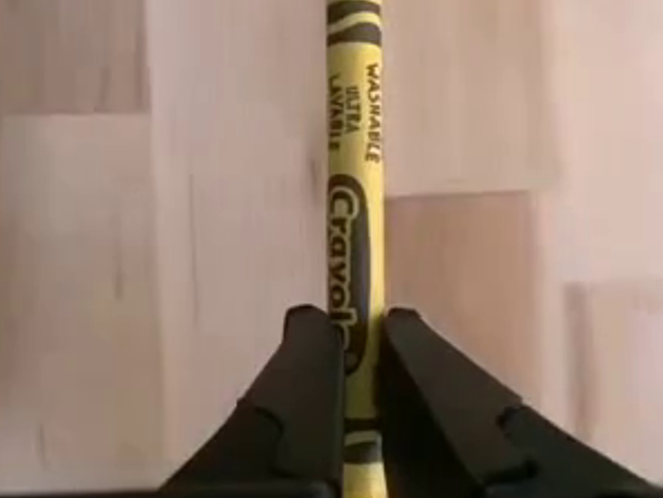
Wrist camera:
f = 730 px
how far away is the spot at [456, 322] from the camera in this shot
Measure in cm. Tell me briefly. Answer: Depth: 15.4 centimetres.
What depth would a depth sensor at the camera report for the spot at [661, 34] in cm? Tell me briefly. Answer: Its depth is about 16.5 centimetres.
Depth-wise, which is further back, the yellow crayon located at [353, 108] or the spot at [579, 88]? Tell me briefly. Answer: The farther one is the spot at [579, 88].
